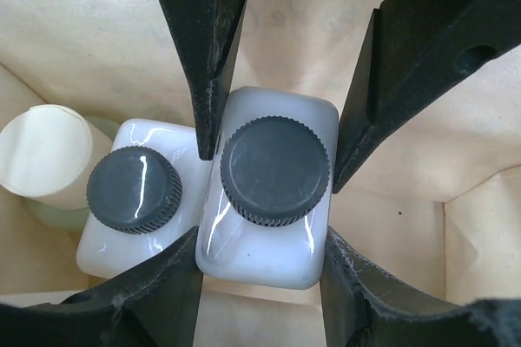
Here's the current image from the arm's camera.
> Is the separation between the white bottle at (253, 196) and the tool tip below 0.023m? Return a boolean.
False
